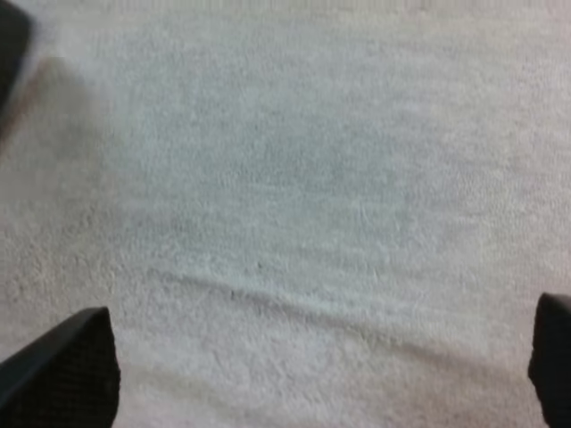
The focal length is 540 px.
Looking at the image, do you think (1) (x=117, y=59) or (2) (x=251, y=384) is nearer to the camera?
(2) (x=251, y=384)

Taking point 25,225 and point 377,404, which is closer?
point 377,404

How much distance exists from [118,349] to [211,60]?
242 millimetres

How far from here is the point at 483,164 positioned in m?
0.377

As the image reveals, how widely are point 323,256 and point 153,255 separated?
0.416ft

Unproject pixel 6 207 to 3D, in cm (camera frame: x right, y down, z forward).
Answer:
(-23.0, -1.2, 44.2)

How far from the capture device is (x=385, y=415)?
33.2 centimetres

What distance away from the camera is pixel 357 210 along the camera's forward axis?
383 millimetres

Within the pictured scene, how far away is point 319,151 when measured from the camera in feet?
1.330

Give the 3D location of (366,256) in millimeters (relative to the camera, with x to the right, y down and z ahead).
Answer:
(51, 23, 370)

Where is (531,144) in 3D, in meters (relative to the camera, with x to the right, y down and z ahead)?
(0.164, -0.054, 0.375)

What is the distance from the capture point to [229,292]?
1.245ft

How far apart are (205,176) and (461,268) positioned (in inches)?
7.81

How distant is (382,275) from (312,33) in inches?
8.28

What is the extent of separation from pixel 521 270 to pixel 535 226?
32mm

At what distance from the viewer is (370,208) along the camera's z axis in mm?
382

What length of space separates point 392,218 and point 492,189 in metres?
0.069

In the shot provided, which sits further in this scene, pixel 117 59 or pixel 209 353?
pixel 117 59

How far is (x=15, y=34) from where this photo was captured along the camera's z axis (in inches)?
19.62

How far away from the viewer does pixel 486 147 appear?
1.249 feet

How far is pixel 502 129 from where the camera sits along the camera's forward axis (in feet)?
1.257
